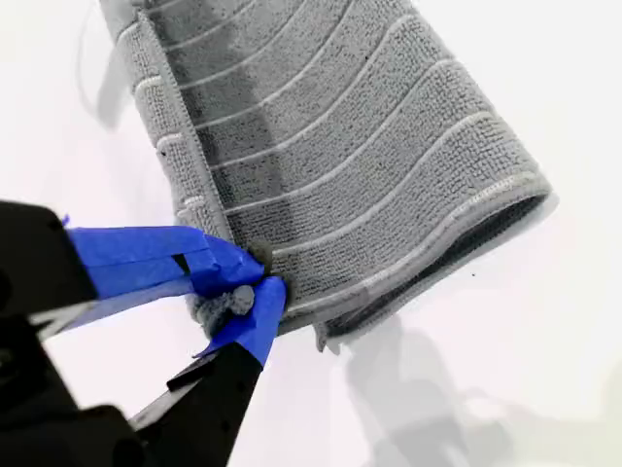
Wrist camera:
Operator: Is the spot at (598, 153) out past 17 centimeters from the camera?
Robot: no
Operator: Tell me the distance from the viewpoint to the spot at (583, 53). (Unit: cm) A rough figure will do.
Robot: Approximately 13 centimeters.
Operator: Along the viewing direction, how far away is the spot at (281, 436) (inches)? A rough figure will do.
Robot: Around 8 inches.
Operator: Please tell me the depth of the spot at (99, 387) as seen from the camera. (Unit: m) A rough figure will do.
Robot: Estimated at 0.29 meters.
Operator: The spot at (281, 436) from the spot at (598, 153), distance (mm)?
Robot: Somewhere around 173 millimeters.
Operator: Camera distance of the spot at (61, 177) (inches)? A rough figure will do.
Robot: Looks like 13 inches.
